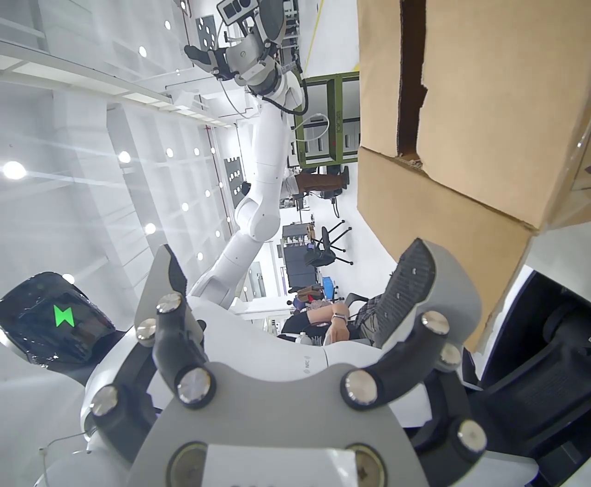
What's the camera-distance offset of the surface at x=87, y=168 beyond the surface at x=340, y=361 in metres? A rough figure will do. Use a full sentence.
Relative to the camera, the surface at x=87, y=168 is deeper than the surface at x=340, y=361 by 2.9 m.
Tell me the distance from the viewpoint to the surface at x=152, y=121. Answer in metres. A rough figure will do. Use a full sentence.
The surface at x=152, y=121 is at a depth of 4.5 m.
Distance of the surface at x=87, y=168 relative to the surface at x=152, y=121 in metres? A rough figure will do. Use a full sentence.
In the real scene, the surface at x=152, y=121 and the surface at x=87, y=168 are separated by 1.8 m, point to point.
